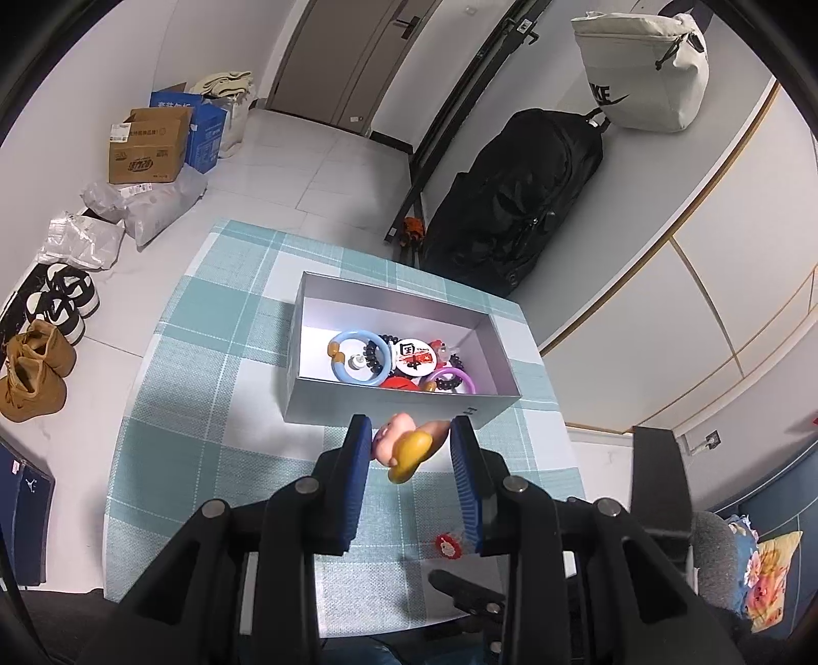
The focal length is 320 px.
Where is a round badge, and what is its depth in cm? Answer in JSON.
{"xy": [415, 358], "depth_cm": 29.0}
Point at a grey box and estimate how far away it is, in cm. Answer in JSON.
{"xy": [331, 306], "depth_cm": 25.9}
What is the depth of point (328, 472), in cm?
8.5
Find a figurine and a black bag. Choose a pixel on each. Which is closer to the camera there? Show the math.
Figurine: pixel (402, 446), depth ~ 11.0 cm
Black bag: pixel (501, 211), depth ~ 48.9 cm
Comparison: 11.0 < 48.9
Answer: figurine
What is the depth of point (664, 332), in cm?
51.2
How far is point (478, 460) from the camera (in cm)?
8.9
